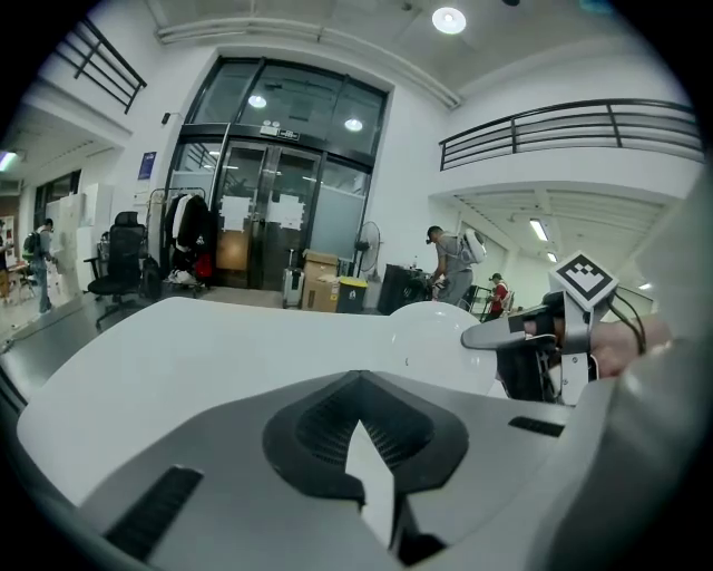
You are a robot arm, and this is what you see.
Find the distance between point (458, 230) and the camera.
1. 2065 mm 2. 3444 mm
2
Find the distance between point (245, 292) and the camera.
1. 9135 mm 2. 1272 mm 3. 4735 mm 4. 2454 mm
4
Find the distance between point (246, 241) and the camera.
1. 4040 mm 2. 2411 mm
2
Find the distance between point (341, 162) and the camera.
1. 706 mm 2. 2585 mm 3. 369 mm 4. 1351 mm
2
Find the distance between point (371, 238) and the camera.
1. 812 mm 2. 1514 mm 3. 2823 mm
3
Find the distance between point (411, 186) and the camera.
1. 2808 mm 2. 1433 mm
1
